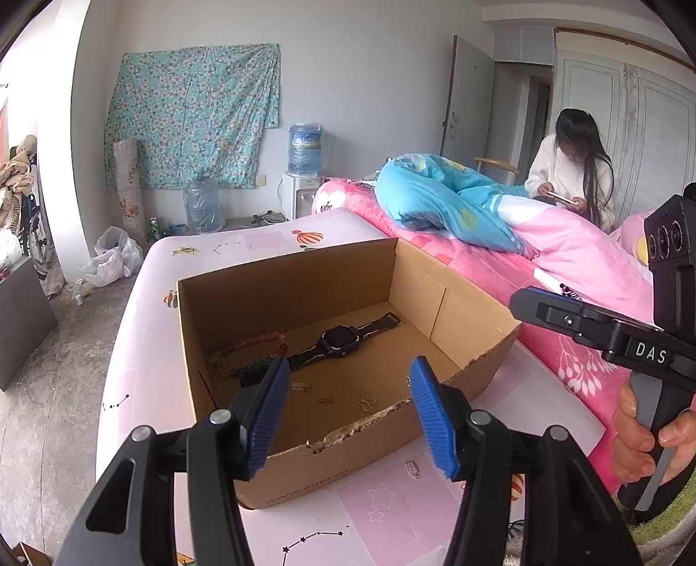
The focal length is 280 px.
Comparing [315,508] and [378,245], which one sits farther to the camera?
[378,245]

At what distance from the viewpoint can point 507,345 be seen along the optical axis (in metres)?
0.243

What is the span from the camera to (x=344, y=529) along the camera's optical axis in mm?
163

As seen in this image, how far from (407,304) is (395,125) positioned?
2.234 metres

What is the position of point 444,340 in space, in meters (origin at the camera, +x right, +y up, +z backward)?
(0.127, -0.074, -0.346)

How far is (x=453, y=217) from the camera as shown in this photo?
0.569m

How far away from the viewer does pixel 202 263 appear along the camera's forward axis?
502 millimetres

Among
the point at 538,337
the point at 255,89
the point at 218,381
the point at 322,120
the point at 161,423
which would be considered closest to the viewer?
the point at 161,423

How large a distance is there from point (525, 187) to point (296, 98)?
166.7 centimetres

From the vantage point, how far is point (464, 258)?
53.7cm

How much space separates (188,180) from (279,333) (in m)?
1.921

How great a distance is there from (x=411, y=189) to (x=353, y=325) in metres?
0.357

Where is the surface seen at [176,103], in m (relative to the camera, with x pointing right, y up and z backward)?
(-1.184, 1.266, -1.365)

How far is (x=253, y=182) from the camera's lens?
78.03 inches

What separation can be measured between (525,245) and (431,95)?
7.266 feet

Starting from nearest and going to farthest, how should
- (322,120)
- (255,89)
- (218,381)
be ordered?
(218,381) < (255,89) < (322,120)

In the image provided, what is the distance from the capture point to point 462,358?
0.323 metres

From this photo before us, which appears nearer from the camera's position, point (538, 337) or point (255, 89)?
point (538, 337)

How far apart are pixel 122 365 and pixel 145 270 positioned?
0.887ft

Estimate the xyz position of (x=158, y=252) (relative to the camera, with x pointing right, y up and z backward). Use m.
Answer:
(-0.430, 0.075, -0.528)

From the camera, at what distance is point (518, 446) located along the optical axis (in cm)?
6.3

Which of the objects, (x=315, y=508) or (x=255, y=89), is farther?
(x=255, y=89)

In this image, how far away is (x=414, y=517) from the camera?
0.173 m
